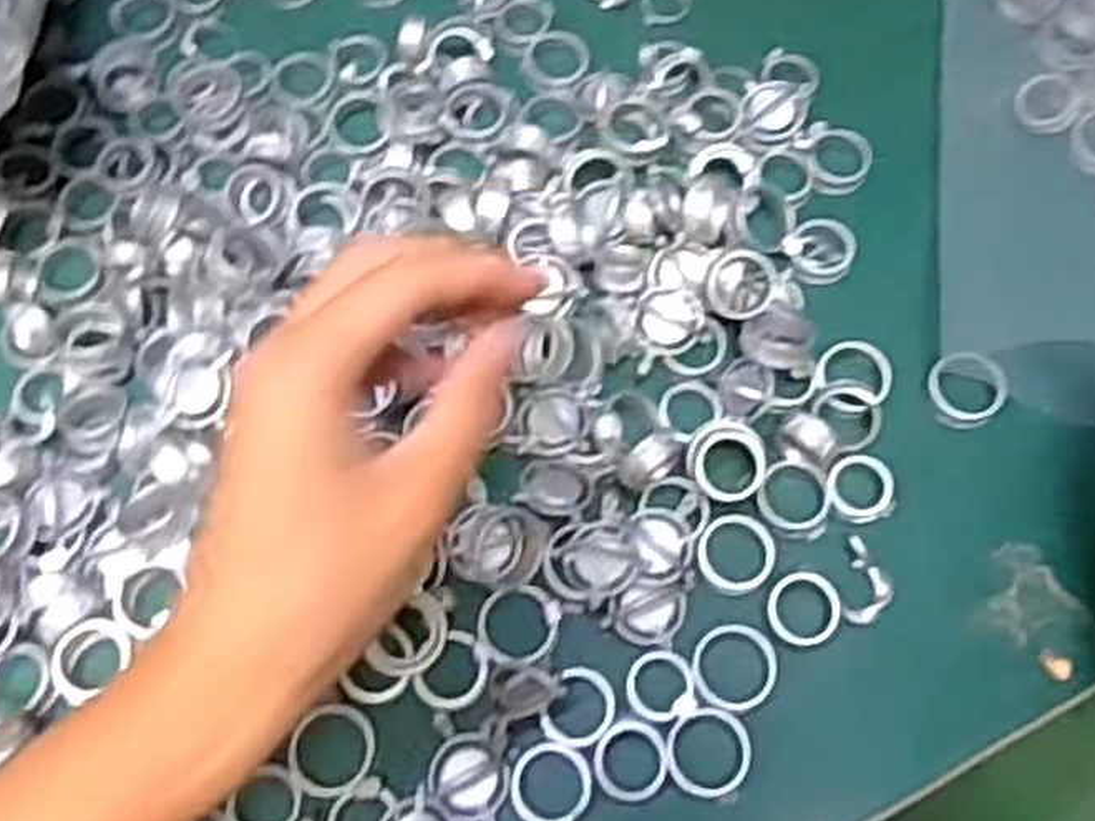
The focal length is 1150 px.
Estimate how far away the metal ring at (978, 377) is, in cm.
42.1
